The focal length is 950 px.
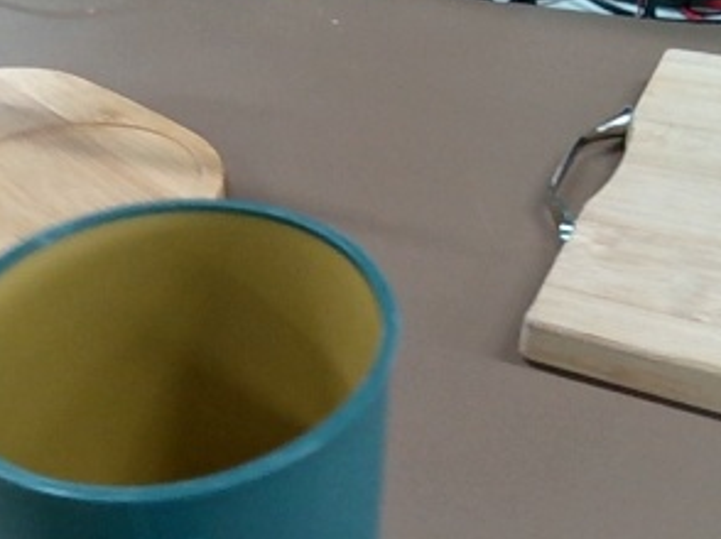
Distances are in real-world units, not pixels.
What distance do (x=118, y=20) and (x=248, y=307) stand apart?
0.420 metres

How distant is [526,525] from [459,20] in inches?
14.71

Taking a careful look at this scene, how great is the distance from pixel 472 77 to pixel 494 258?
16.6cm

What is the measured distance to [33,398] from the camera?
0.627 feet

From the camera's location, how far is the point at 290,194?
39.6 cm

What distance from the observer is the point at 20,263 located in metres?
0.184

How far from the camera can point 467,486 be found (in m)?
0.263

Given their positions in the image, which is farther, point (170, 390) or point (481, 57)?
point (481, 57)

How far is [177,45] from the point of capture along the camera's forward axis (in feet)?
1.764

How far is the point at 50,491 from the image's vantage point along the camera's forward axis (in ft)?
0.426

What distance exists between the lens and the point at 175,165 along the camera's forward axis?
15.60 inches

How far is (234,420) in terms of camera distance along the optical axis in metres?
0.223

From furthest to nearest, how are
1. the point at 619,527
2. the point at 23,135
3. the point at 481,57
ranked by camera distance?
the point at 481,57 → the point at 23,135 → the point at 619,527

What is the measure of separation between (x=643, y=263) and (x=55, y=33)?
15.17 inches

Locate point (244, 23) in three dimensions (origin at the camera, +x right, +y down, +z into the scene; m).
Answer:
(-0.070, -0.144, 0.565)

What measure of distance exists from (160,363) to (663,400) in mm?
159

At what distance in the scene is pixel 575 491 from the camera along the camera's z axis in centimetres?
26.1

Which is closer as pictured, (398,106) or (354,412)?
(354,412)

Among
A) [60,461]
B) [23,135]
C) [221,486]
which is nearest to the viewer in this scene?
[221,486]

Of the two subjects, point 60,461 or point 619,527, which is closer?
point 60,461

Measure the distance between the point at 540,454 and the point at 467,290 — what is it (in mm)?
82

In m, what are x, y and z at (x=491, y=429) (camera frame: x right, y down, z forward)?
(0.038, 0.048, 0.281)

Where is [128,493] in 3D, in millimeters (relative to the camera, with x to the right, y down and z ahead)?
(-33, 32, 131)
